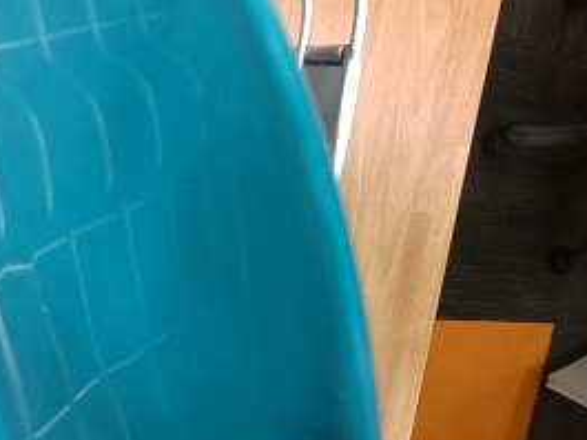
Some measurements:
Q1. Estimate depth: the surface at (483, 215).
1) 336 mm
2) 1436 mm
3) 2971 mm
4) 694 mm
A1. 2

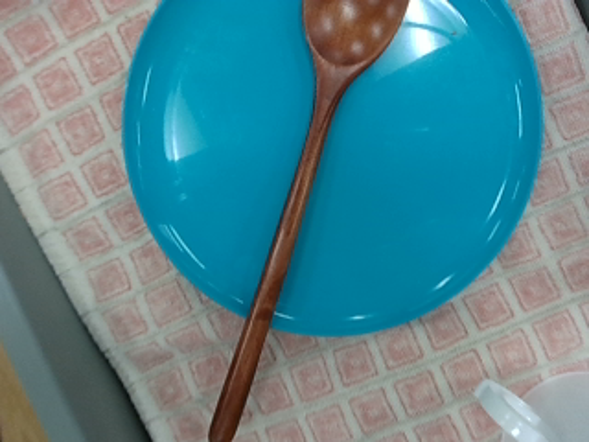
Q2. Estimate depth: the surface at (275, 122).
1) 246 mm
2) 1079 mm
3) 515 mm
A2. 1

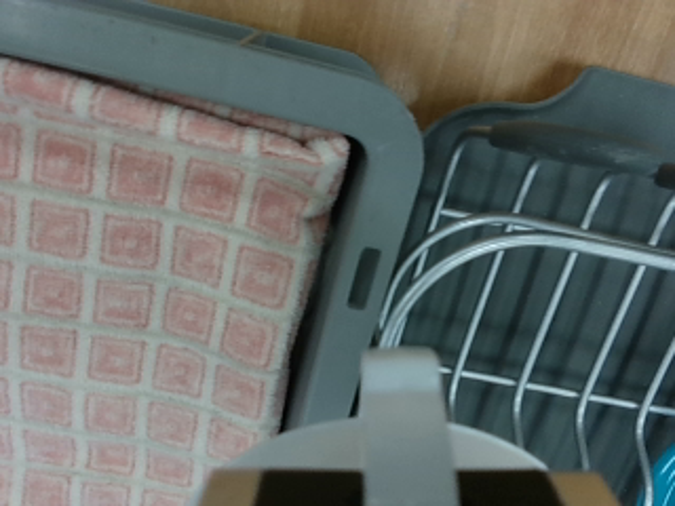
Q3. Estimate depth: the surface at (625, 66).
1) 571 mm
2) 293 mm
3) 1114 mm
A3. 2

